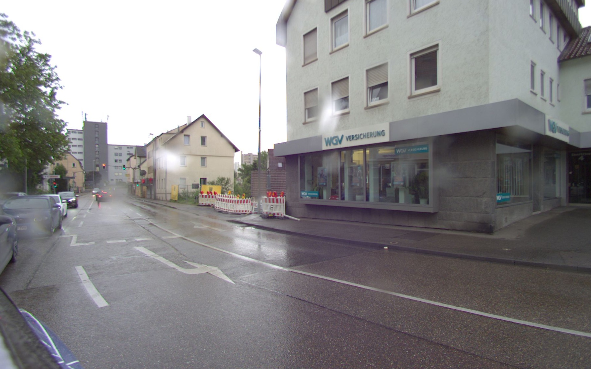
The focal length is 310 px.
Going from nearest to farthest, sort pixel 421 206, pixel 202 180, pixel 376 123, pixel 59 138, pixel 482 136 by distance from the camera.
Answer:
pixel 482 136
pixel 421 206
pixel 376 123
pixel 59 138
pixel 202 180

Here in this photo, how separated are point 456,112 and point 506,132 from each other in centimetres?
179

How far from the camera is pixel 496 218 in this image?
8756 mm

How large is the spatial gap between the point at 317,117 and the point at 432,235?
7.42m

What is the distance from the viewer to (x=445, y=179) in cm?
971

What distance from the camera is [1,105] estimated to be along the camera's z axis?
74.6 ft

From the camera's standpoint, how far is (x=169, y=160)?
4069 centimetres

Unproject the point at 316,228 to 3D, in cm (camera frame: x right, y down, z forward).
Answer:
(98, 168, 1162)

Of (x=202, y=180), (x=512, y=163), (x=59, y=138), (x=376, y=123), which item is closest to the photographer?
(x=376, y=123)

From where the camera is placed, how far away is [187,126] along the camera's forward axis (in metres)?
41.8

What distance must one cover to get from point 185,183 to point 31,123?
18.2m

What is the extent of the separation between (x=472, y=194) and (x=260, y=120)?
43.3 feet

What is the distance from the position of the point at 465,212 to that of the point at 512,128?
8.59 feet

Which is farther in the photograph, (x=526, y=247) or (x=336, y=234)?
(x=336, y=234)

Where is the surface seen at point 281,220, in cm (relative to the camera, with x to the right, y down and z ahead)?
(-45, 176, 1507)

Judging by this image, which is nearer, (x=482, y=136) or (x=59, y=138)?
(x=482, y=136)

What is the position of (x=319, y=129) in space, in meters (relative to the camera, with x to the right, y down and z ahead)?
(1.34, -2.42, 14.28)

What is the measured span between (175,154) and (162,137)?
13.1 feet

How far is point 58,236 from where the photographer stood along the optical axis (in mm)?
10858

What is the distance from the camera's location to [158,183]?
46005 mm

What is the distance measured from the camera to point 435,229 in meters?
9.88

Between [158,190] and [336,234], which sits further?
[158,190]

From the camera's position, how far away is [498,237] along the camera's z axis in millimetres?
8347
